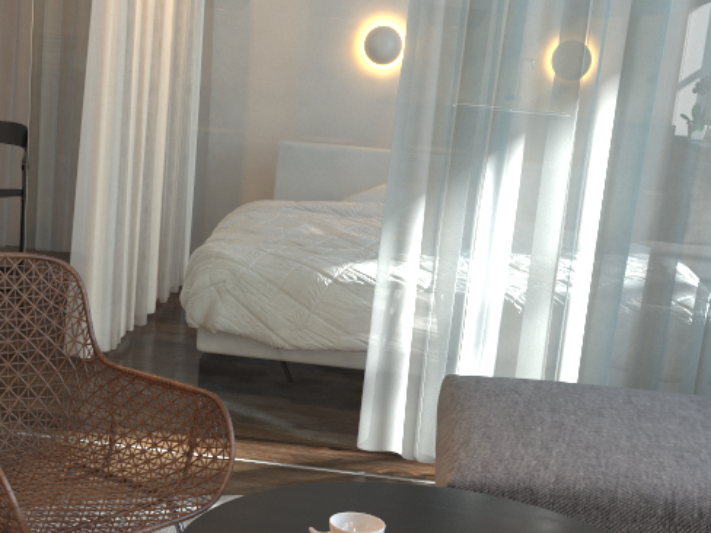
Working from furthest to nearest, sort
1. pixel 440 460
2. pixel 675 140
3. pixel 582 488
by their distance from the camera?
1. pixel 675 140
2. pixel 440 460
3. pixel 582 488

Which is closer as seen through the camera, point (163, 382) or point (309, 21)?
point (163, 382)

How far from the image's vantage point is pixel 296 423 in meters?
3.95

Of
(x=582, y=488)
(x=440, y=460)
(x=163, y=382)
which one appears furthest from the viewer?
(x=163, y=382)

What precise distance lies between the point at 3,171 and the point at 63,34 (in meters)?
3.23

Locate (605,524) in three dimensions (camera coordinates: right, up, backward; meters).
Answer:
(0.53, -0.55, -2.73)

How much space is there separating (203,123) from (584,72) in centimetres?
110

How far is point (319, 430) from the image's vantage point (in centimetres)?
395

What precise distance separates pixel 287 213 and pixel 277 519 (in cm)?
171

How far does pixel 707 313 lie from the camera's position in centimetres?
381

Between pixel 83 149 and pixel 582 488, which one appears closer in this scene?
pixel 582 488

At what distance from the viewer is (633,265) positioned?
12.5ft

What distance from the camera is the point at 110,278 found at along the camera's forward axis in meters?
3.91

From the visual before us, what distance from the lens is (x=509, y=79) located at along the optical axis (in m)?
3.74

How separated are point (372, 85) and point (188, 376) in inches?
40.9

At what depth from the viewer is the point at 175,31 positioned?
3.77 meters

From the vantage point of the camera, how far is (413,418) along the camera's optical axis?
3.92 m

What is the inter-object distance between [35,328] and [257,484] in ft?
2.93

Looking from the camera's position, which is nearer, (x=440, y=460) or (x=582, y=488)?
(x=582, y=488)

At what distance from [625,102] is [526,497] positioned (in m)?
1.42

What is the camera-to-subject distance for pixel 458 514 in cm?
236

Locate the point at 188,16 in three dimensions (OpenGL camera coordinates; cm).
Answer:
(-49, 72, -377)

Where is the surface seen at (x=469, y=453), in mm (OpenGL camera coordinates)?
(257, -423, -2913)
